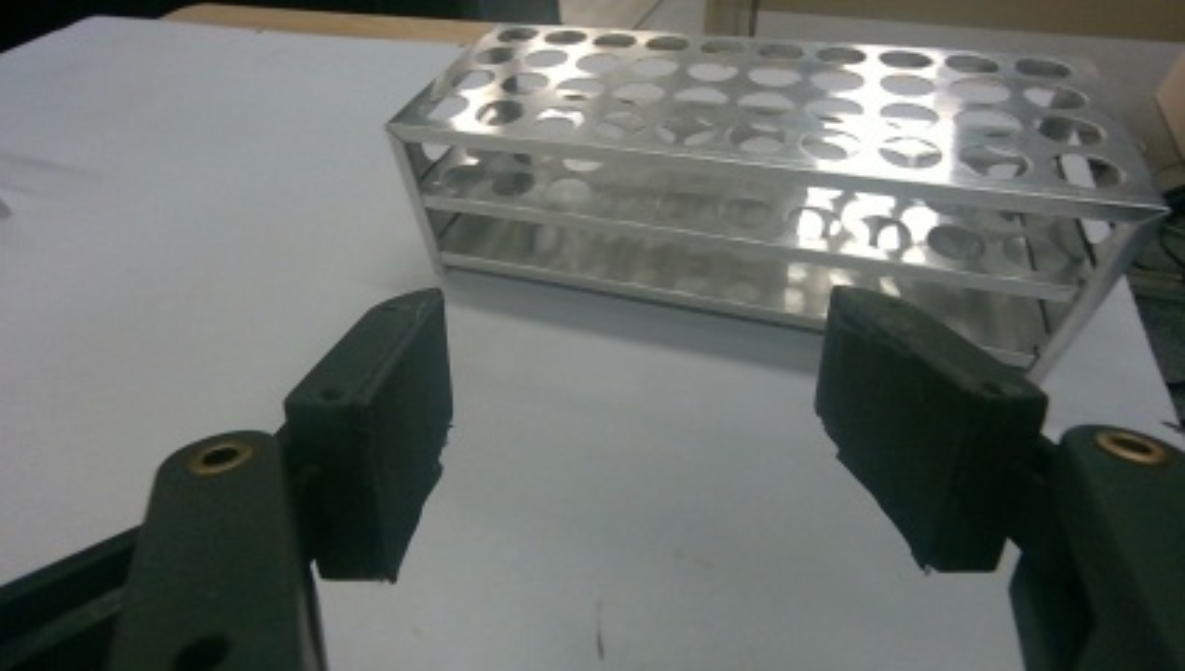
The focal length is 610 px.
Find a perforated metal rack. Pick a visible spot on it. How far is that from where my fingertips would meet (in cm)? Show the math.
Where the fingertips would meet: at (639, 371), depth ~ 11.2 cm
Perforated metal rack: at (627, 127), depth ~ 20.9 cm
Ahead = object depth - fingertip depth = 20.9 - 11.2 = 9.7 cm
Right of the fingertips ~ 0.3 cm
Down from the fingertips ~ -7.8 cm
Straight-line distance = sqrt(ahead**2 + right**2 + down**2) = sqrt(9.7**2 + 0.3**2 + (-7.8)**2) = 12.5 cm
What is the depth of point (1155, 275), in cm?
119.1
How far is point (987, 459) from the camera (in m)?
0.071
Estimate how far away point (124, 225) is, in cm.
32.4
